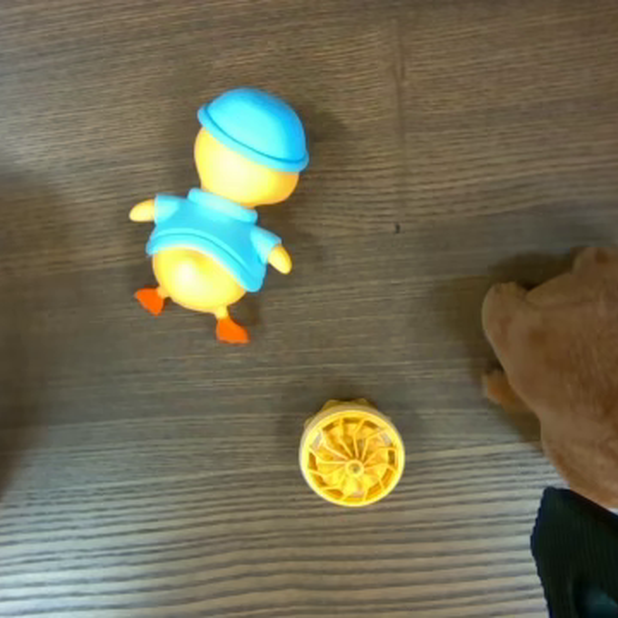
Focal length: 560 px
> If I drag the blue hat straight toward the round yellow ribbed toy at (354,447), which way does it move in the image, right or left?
Right.
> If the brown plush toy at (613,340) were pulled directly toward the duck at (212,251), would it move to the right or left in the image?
Left.
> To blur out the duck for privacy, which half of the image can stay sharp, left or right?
Right.
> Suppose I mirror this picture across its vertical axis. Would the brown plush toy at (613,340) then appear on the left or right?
Left.
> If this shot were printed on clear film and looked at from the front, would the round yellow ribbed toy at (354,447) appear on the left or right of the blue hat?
Right.
